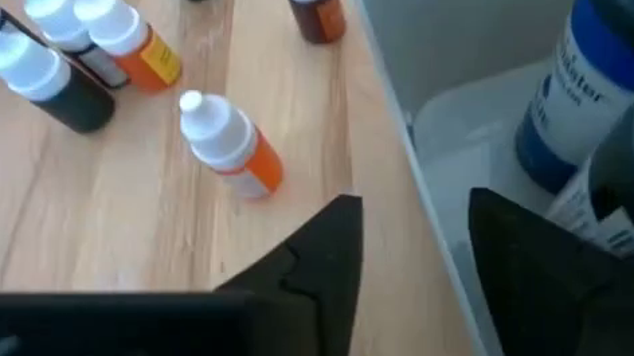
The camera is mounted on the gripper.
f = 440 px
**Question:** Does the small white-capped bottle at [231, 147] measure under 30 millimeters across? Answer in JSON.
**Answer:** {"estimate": true}

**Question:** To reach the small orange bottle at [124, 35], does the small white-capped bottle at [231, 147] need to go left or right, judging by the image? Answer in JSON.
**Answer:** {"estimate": "left"}

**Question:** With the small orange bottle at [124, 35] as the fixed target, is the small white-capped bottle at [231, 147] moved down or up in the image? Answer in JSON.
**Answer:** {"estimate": "up"}

